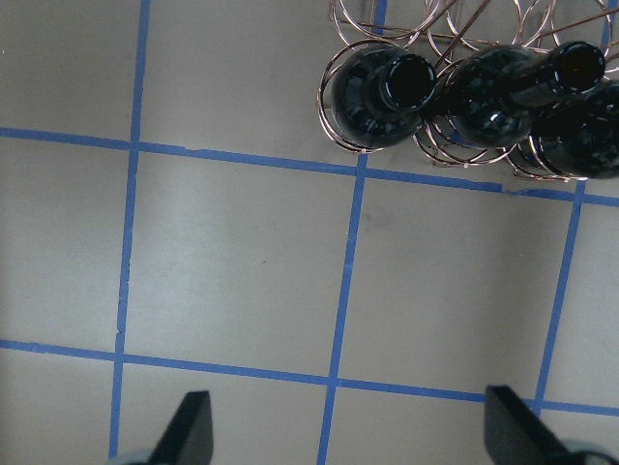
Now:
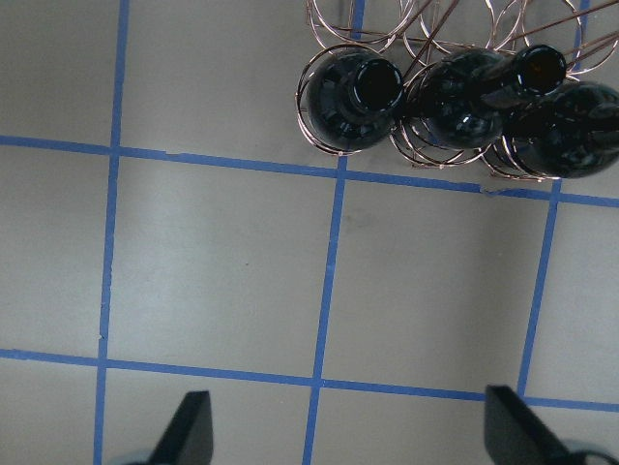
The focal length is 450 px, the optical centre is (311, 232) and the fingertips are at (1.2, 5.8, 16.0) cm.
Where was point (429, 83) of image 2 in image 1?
[456, 81]
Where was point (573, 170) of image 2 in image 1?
[603, 170]
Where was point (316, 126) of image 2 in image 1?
[340, 122]
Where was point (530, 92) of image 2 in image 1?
[567, 90]
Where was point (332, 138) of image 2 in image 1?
[355, 135]
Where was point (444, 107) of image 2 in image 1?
[472, 104]
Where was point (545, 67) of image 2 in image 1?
[584, 64]
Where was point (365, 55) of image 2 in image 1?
[391, 51]
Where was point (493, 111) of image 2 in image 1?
[523, 110]
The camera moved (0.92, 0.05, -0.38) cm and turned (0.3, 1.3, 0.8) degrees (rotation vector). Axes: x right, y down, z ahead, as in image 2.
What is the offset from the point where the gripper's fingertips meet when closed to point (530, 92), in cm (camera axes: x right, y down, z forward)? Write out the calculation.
Same point in image 1: (567, 90)
Lens distortion: small
Corrected for the turn = (567, 90) rotated by (-0.3, -1.3, -0.8) degrees = (551, 91)
Parallax in x = 551 - 530 = 21 px
Pixels from centre = 551 - 311 = 240 px
Depth = (focal length · move right - pixels from centre · move ahead) / parallax = (450 · 0.92 - 240 · (-0.38)) / 21 = (414 - (-91.2)) / 21 = 505.2 / 21 = 24.1 cm
Right of the camera = (x - centre x) · depth / focal length = (530 - 311) · 24.1 / 450 = 11.7 cm
Down from the camera = (y - centre y) · depth / focal length = (92 - 232) · 24.1 / 450 = -7.5 cm
From the fingertips = (right, down, depth) - fingertips = (11.7, -7.5, 24.1) - (1.2, 5.8, 16.0) = (10.5, -13.3, 8.1) cm
Between the fingers? no
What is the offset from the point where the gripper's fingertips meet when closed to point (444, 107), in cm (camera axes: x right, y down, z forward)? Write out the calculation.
Same point in image 1: (472, 104)
Lens distortion: small
Corrected for the turn = (472, 104) rotated by (-0.3, -1.3, -0.8) degrees = (459, 105)
Parallax in x = 459 - 444 = 15 px
Pixels from centre = 459 - 311 = 148 px
Depth = (focal length · move right - pixels from centre · move ahead) / parallax = (450 · 0.92 - 148 · (-0.38)) / 15 = (414 - (-56.24)) / 15 = 470.24 / 15 = 31.3 cm
Right of the camera = (x - centre x) · depth / focal length = (444 - 311) · 31.3 / 450 = 9.3 cm
Down from the camera = (y - centre y) · depth / focal length = (107 - 232) · 31.3 / 450 = -8.7 cm
From the fingertips = (right, down, depth) - fingertips = (9.3, -8.7, 31.3) - (1.2, 5.8, 16.0) = (8.1, -14.5, 15.3) cm
Between the fingers? no
